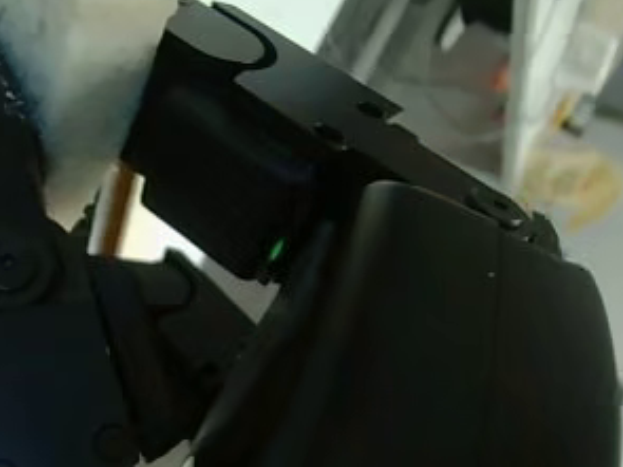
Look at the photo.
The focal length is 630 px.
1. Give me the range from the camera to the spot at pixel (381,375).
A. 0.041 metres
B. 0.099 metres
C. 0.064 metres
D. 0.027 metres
C
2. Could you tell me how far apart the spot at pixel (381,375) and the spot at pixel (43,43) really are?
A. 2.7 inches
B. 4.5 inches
A
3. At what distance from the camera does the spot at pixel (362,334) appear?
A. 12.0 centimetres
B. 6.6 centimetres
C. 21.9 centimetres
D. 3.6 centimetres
B
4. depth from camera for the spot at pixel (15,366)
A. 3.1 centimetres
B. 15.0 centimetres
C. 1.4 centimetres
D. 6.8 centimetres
D
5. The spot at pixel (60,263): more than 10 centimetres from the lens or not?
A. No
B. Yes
A
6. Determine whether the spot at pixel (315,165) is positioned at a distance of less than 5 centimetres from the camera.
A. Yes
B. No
B
